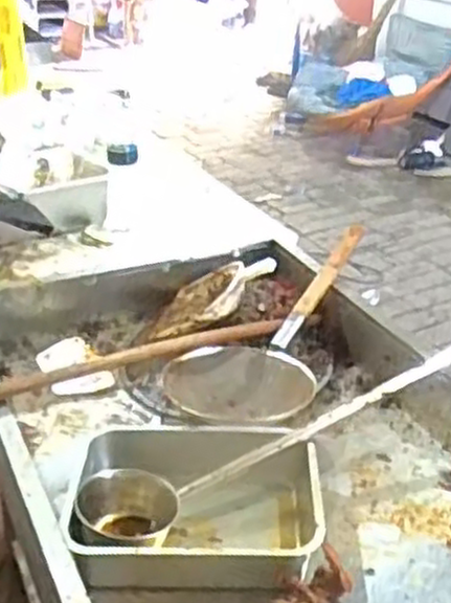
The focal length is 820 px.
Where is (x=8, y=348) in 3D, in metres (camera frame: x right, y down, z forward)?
(-0.477, 0.102, 1.828)

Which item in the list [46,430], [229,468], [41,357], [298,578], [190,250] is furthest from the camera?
[190,250]

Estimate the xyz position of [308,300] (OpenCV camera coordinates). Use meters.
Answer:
(0.185, -0.001, 1.828)

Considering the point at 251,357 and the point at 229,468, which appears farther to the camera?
the point at 251,357

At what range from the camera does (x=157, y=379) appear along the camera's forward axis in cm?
174.5

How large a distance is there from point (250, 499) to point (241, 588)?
19.2cm

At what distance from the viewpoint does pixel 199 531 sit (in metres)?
1.354

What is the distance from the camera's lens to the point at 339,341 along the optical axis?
1830mm

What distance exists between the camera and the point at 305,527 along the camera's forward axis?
4.427 feet

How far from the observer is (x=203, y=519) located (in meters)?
1.368

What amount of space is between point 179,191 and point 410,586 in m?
1.427

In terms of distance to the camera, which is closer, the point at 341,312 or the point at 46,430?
the point at 46,430

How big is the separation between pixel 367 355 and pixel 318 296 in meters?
0.173

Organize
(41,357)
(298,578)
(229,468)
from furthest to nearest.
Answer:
(41,357), (229,468), (298,578)

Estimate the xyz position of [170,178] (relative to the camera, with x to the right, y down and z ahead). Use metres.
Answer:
(-0.164, -0.366, 2.435)

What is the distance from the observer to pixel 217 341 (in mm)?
1730

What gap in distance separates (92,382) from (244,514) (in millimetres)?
497

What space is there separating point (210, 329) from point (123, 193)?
0.656m

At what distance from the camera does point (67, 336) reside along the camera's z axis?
6.190 feet

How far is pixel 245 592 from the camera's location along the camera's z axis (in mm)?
1242

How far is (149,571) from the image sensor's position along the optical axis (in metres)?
1.226

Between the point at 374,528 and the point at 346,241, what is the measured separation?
0.729 meters

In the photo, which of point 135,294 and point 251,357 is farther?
point 135,294
